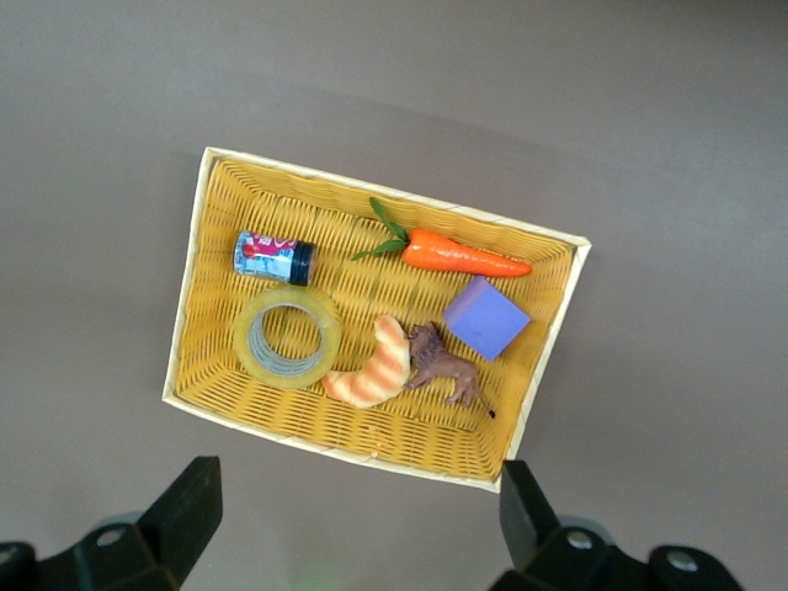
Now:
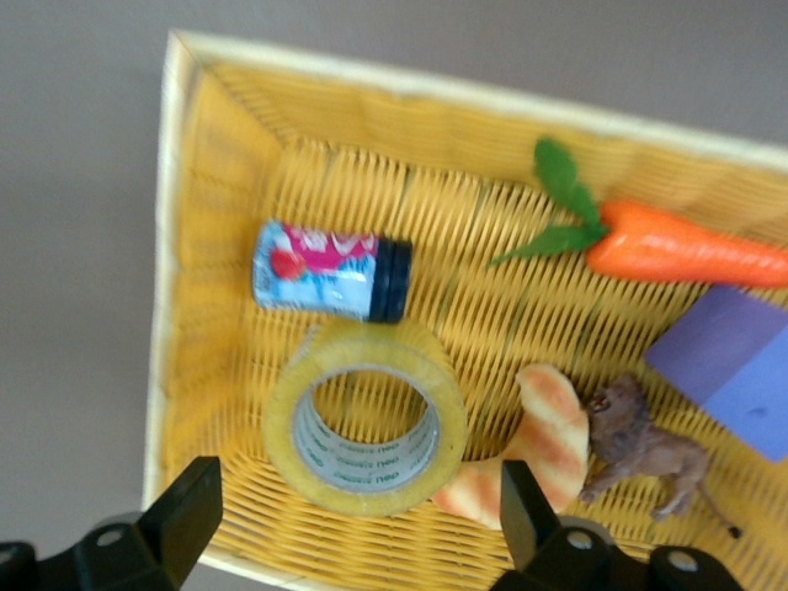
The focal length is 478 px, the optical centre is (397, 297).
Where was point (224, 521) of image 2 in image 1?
[208, 395]
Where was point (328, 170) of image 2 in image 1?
[276, 207]
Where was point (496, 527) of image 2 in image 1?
[360, 405]
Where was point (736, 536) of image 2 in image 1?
[492, 416]
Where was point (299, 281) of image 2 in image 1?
[256, 259]
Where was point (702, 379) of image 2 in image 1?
[455, 318]
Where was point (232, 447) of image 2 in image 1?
[215, 359]
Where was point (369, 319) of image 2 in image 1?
[290, 281]
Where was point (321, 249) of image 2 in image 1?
[268, 244]
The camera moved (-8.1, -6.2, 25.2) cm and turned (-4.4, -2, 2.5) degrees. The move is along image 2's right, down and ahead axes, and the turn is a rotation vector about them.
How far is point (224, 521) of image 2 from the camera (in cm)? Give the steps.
Same point in image 1: (208, 395)
Lens distortion: small
Corrected for the turn = (208, 395) rotated by (4.4, 2, -2.5) degrees = (233, 364)
Parallax in y = 364 - 521 = -157 px
Pixels from centre = 364 - 297 = 67 px
Depth = (focal length · move down - pixels from centre · move ahead) / parallax = (478 · (-6.2) - 67 · 25.2) / (-157) = (-2963.6 - 1688.4) / (-157) = -4652 / (-157) = 29.6 cm
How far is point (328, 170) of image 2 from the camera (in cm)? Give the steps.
Same point in image 1: (276, 207)
Lens distortion: small
Corrected for the turn = (276, 207) rotated by (4.4, 2, -2.5) degrees = (287, 174)
Parallax in x = 287 - 328 = -41 px
Pixels from centre = 287 - 397 = -110 px
Depth = (focal length · move right - pixels from centre · move ahead) / parallax = (478 · (-8.1) - (-110) · 25.2) / (-41) = (-3871.8 - (-2772)) / (-41) = -1099.8 / (-41) = 26.8 cm
